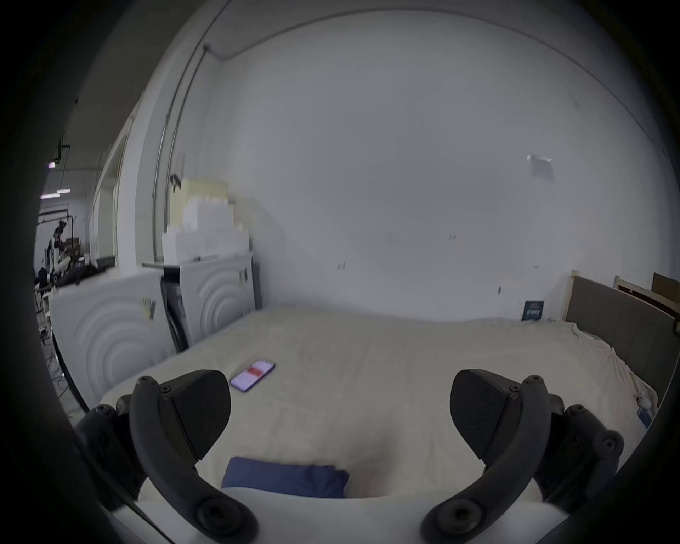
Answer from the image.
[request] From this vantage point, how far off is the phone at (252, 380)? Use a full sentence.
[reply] Relative to the camera, the phone at (252, 380) sits at a depth of 548 mm.
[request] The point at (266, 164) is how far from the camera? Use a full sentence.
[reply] From the lens, the point at (266, 164) is about 1242 mm away.
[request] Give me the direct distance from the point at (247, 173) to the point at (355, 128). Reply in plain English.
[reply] Straight-line distance, the point at (247, 173) to the point at (355, 128): 862 mm.
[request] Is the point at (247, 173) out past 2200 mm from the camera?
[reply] No
